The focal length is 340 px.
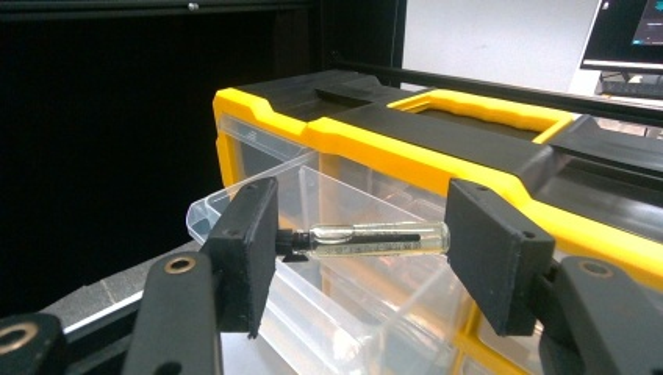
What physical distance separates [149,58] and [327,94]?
981mm

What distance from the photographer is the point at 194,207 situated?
6.75 inches

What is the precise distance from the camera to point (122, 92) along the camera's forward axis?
40.17 inches

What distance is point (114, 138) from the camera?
1060 millimetres

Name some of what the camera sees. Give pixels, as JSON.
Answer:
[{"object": "small glass vial", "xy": [376, 239]}]

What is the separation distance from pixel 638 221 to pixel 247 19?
4.244 ft

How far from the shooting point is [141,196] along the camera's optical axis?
1.206 m

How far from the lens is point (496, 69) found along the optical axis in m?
1.457

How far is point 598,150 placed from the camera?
0.568 feet

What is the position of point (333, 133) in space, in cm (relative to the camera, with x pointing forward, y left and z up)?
(20.4, -0.2, 3.2)

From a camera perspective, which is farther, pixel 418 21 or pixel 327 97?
pixel 418 21

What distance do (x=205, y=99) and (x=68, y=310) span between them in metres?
0.902

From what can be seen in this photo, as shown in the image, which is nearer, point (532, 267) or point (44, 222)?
point (532, 267)

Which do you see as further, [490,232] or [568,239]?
[568,239]

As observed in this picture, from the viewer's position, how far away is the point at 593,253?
0.405ft

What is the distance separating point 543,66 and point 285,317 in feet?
5.202

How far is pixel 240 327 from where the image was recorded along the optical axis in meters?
0.074

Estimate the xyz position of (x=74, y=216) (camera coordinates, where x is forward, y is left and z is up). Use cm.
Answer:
(109.2, 83.1, -9.5)
